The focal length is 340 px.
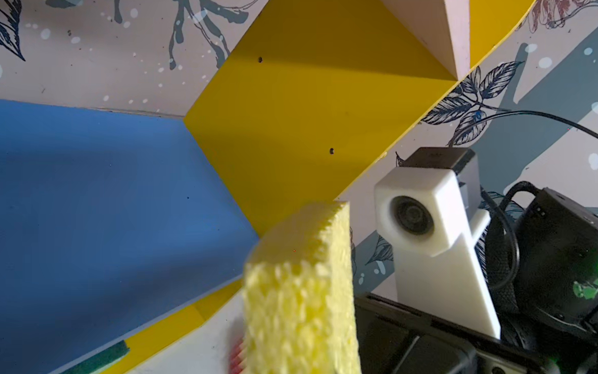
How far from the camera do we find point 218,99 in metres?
0.41

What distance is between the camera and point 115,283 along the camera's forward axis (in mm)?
242

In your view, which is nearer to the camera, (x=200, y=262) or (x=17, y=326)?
(x=17, y=326)

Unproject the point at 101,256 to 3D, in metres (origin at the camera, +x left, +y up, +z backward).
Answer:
(0.140, -0.046, -0.247)

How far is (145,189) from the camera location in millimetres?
317

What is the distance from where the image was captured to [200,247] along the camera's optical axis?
32.1cm

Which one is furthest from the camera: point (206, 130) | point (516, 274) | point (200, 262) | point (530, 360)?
point (206, 130)

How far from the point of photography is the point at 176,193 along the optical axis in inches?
13.57

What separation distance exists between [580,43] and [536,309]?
52.2 centimetres

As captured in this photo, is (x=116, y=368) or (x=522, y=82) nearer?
(x=116, y=368)

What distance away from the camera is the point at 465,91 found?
2.002 feet

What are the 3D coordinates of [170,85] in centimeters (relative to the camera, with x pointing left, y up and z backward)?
(25.5, 18.9, -67.5)

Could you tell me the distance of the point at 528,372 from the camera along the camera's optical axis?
5.79 inches

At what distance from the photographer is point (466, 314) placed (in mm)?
171

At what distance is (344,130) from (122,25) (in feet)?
1.32

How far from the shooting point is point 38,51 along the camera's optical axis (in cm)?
45.8

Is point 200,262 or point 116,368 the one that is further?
point 116,368

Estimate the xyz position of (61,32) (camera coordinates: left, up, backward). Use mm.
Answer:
(324, 197, -460)

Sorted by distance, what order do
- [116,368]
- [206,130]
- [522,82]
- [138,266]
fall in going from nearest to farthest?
1. [138,266]
2. [116,368]
3. [206,130]
4. [522,82]

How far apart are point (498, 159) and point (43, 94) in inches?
29.18

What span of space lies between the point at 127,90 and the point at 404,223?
0.60 meters

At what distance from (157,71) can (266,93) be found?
0.35 metres

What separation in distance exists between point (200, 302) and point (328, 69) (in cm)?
30.5
